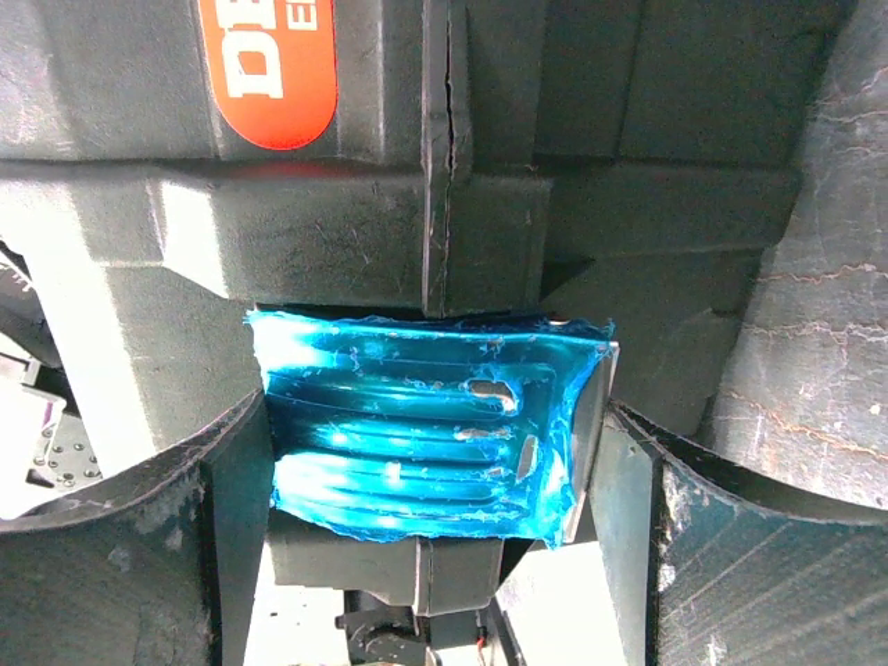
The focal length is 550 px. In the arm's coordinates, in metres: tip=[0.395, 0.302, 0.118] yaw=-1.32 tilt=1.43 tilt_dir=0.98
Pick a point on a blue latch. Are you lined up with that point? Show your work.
Blue latch: at (418, 432)
Going straight down, the gripper lands at: (773, 383)
Offset right in the picture ≈ 0.029 m, ignoring height (the point only appears left of the landing spot because of the viewpoint)
Offset up in the picture ≈ -0.002 m
Picture right, in the arm's axes = (cos(yaw), sin(yaw)) = (cos(-1.32), sin(-1.32)) = (0.248, -0.969)
Picture up, in the arm's axes = (-sin(yaw), cos(yaw)) = (0.969, 0.248)
Move = offset right × picture right + offset up × picture up = 0.029 × (0.248, -0.969) + (-0.002) × (0.969, 0.248) = (0.005, -0.029) m
New position = tip + move = (0.395, 0.302) + (0.005, -0.029) = (0.400, 0.273) m
Distance to move = √(0.005² + (-0.029)²) = 0.029 m
Lined up (within 0.02 m)? 0.029 ≥ 0.02, so no
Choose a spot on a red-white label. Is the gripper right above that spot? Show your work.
Red-white label: at (271, 71)
Going straight down, the gripper lands at: (773, 383)
Offset right in the picture ≈ 0.038 m, ignoring height (the point only appears left of the landing spot because of the viewpoint)
Offset up in the picture ≈ 0.070 m
Picture right, in the arm's axes = (cos(yaw), sin(yaw)) = (cos(-1.32), sin(-1.32)) = (0.248, -0.969)
Picture up, in the arm's axes = (-sin(yaw), cos(yaw)) = (0.969, 0.248)
Move = offset right × picture right + offset up × picture up = 0.038 × (0.248, -0.969) + 0.070 × (0.969, 0.248) = (0.077, -0.019) m
New position = tip + move = (0.395, 0.302) + (0.077, -0.019) = (0.472, 0.283) m
Distance to move = √(0.077² + (-0.019)²) = 0.079 m
Lined up (within 0.02 m)? 0.079 ≥ 0.02, so no
